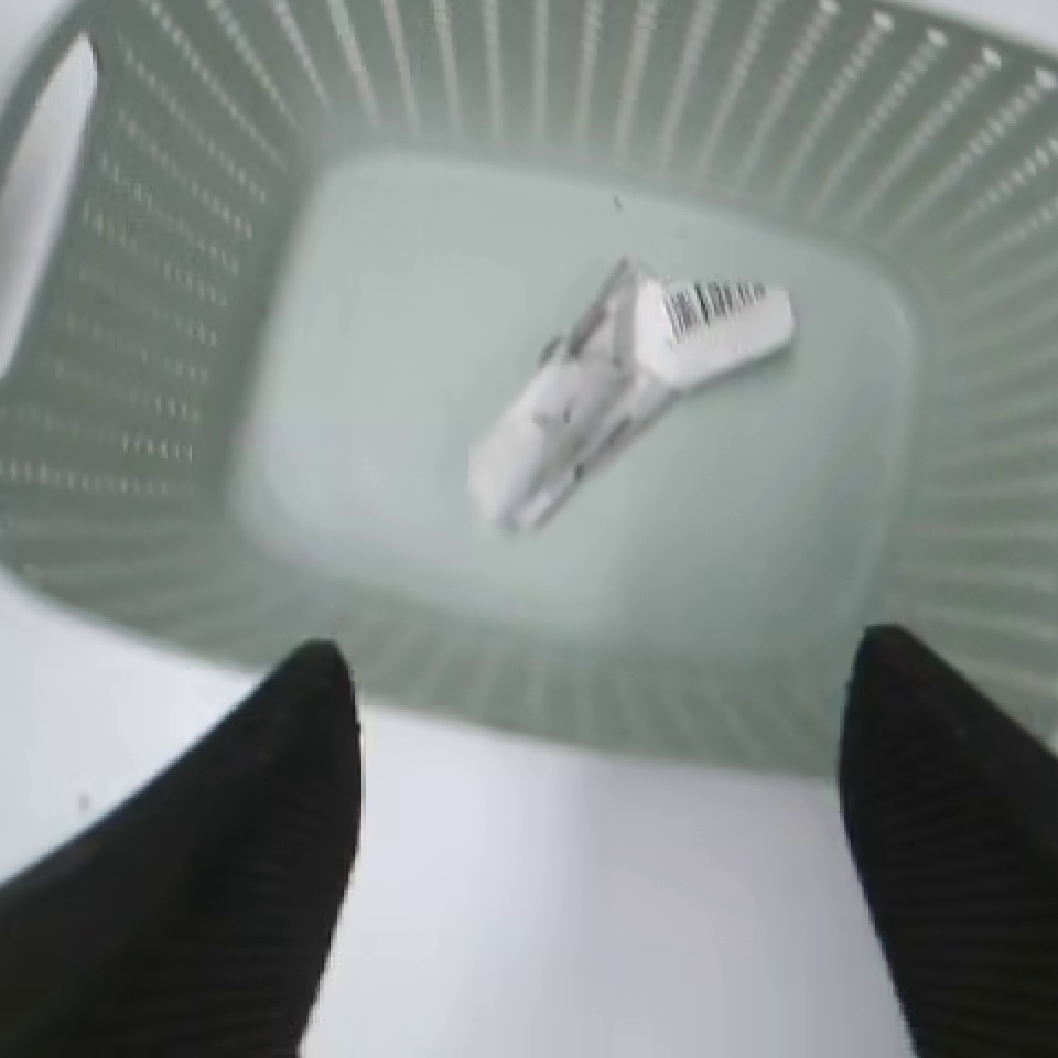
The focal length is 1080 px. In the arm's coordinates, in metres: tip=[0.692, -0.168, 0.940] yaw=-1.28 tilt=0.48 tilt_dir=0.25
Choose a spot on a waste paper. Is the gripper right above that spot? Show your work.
Waste paper: pixel (616, 384)
Going straight down, the gripper lands at: (583, 617)
Error right in the picture ≈ 0.008 m
Error up in the picture ≈ 0.059 m
Picture right, in the arm's axes = (cos(yaw), sin(yaw)) = (cos(-1.28), sin(-1.28)) = (0.287, -0.958)
Picture up, in the arm's axes = (-sin(yaw), cos(yaw)) = (0.958, 0.287)
Move = error right · picture right + error up · picture up = 0.008 · (0.287, -0.958) + 0.059 · (0.958, 0.287) = (0.059, 0.009) m
Goal = tip + move = (0.692, -0.168) + (0.059, 0.009) = (0.751, -0.159) m
Length of the move = √(0.059² + 0.009²) = 0.060 m
Lined up (within 0.02 m)? 0.060 ≥ 0.02, so no
